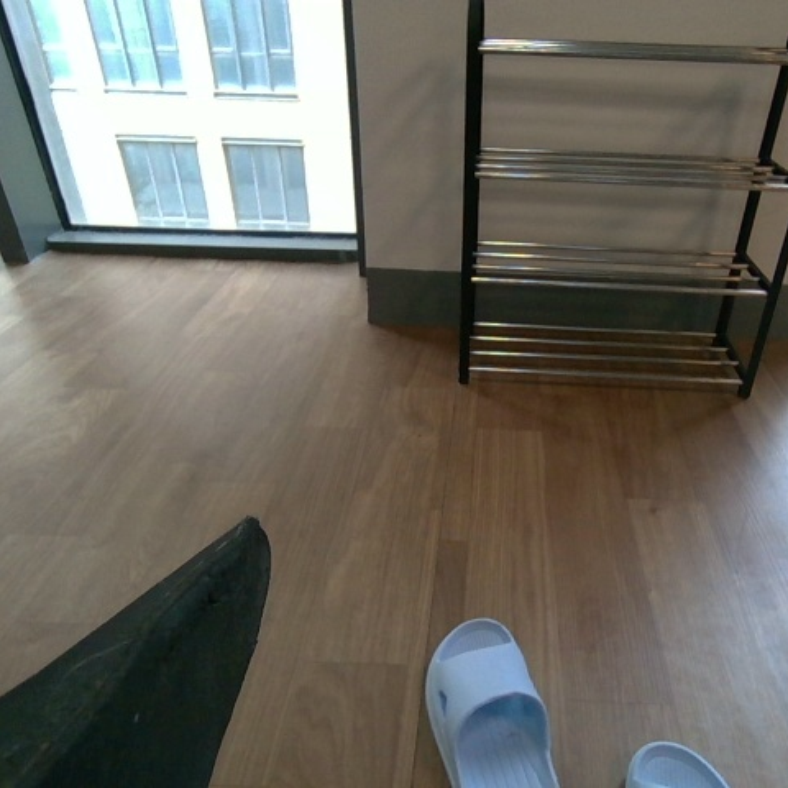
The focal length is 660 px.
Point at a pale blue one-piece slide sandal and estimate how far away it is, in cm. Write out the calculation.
Position in the image: (488, 713)
Endpoints: (430, 722), (539, 698)
Size in the image = √((539 - 430)² + (722 - 698)²) = 112 px
True size ≈ 9.9 cm
Distance from the camera = focal length × true size / size in the image = 660 × 9.9 / 112 = 58.3 cm
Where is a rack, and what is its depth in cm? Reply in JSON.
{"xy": [611, 353], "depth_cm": 124.2}
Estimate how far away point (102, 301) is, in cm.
139.2
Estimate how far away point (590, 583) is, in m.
0.760
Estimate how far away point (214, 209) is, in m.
1.806
